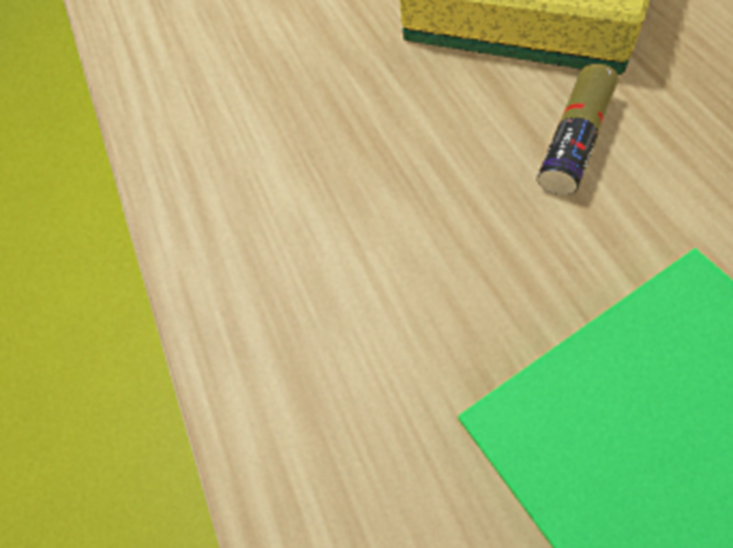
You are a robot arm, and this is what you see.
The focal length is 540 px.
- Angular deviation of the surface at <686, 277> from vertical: 90°
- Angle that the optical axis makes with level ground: 63°
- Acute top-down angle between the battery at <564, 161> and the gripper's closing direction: 64°
